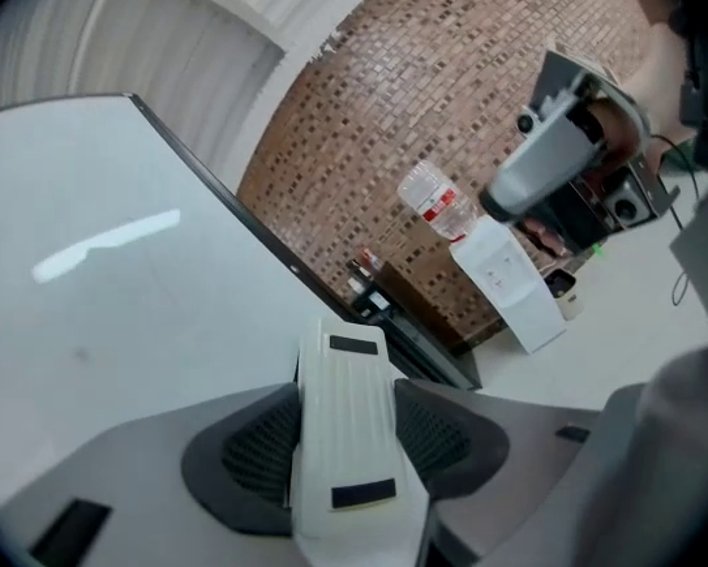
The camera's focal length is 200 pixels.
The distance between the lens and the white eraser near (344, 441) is 7.9 cm.
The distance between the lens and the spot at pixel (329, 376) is 9.1 cm.
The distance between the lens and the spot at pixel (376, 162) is 131.6 cm.
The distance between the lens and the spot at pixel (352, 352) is 9.9 cm.
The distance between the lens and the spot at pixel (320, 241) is 170.7 cm.
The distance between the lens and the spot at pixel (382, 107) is 112.2 cm.
